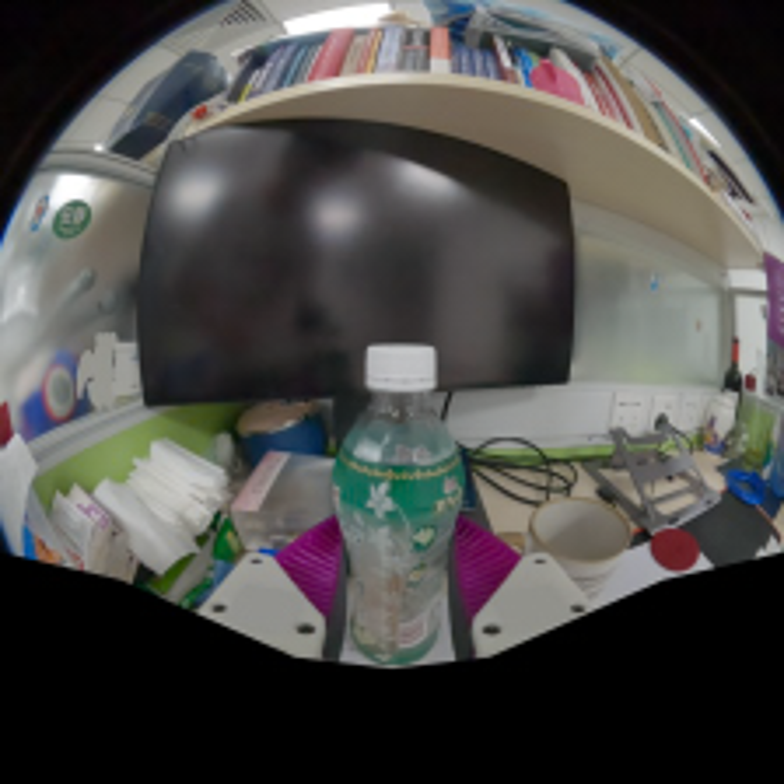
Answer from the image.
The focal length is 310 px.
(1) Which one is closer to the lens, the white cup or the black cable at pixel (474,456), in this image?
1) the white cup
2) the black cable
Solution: 1) the white cup
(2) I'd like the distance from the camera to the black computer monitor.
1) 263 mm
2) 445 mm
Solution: 1) 263 mm
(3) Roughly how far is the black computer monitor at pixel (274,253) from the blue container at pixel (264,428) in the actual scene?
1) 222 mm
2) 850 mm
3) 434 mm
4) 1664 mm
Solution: 1) 222 mm
